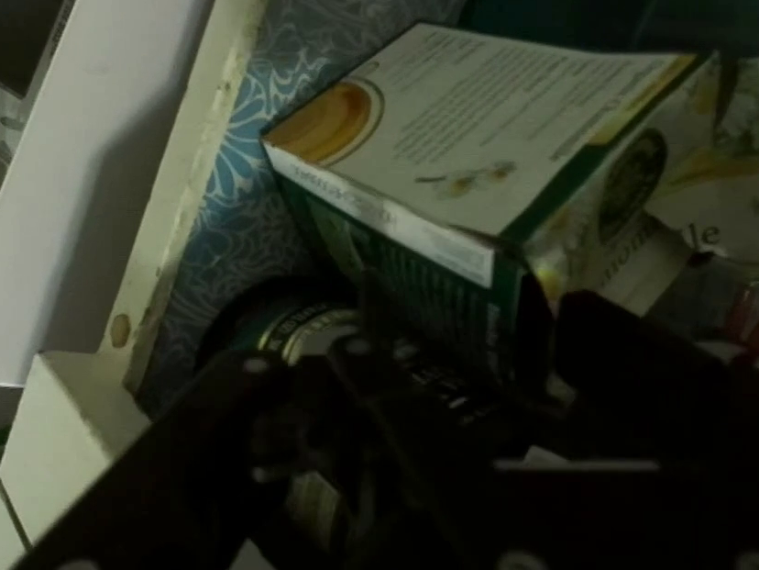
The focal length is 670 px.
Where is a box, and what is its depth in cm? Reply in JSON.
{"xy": [470, 164], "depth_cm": 17.1}
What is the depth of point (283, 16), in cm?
21.3
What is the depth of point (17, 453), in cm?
21.6
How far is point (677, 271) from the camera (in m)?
0.203
